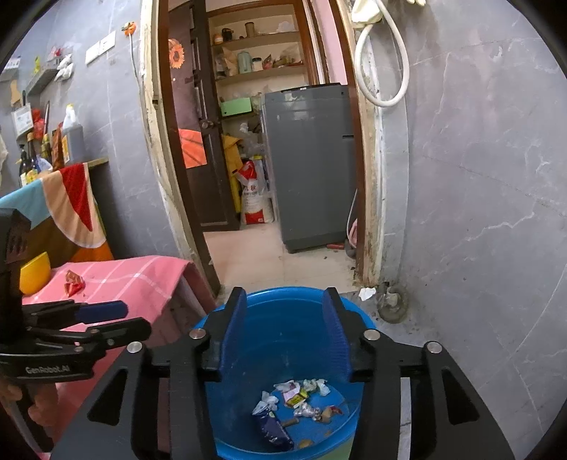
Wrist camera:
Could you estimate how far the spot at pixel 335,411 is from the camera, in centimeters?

Its depth is about 32.3 cm.

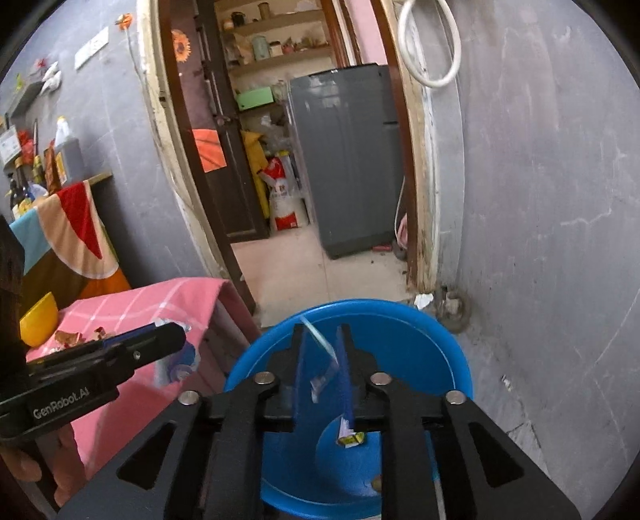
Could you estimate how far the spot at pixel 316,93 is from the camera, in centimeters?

Its depth is about 78.2 cm.

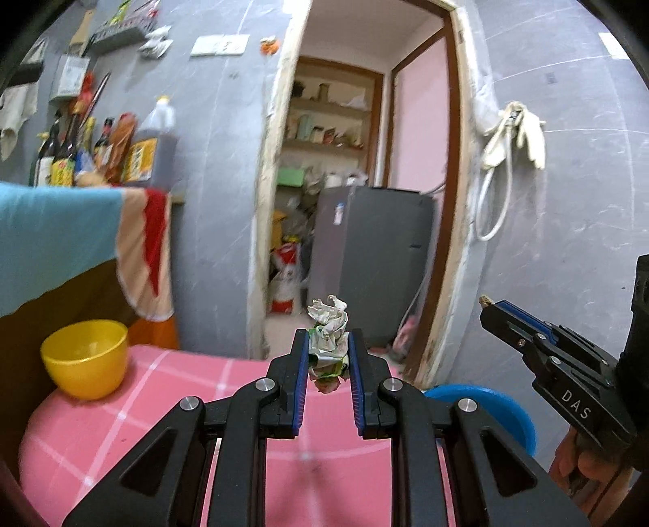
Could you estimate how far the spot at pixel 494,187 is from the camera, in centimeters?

Its depth is about 77.0 cm.

